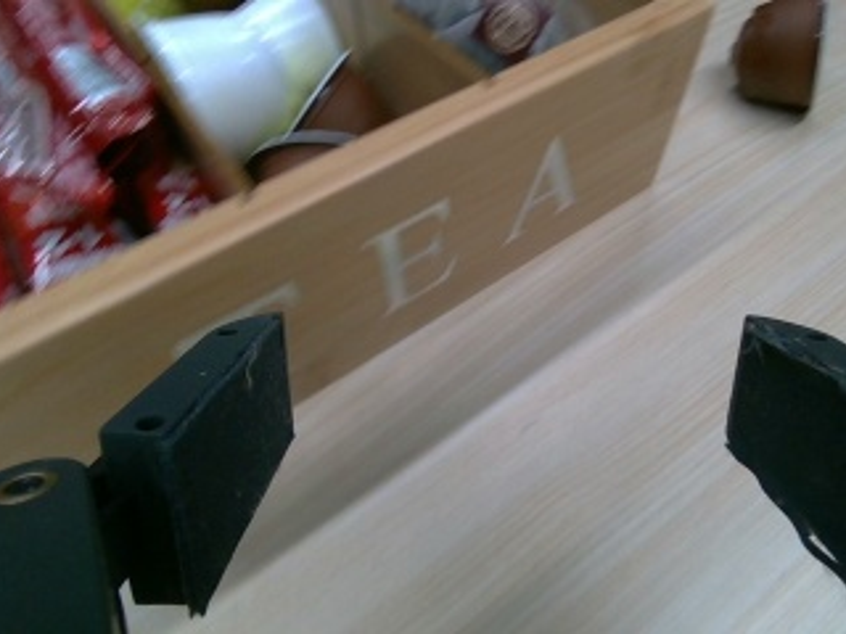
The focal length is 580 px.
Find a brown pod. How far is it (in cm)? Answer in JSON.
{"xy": [775, 46], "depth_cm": 23.7}
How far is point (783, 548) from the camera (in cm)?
15.7
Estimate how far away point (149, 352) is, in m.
0.13
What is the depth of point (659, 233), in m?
0.22
